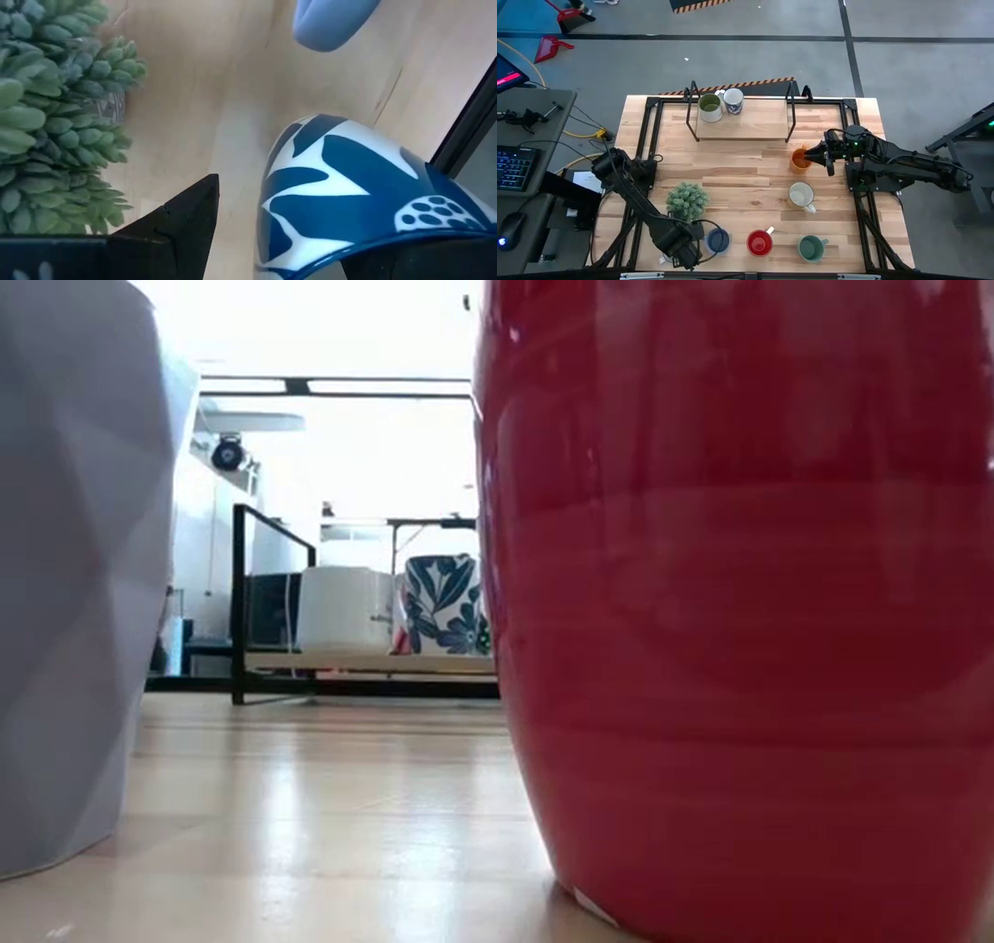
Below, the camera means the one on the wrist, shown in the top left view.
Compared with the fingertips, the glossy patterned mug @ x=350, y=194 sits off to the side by 18 millimetres right.
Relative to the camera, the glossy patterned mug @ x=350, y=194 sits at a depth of 70 millimetres.
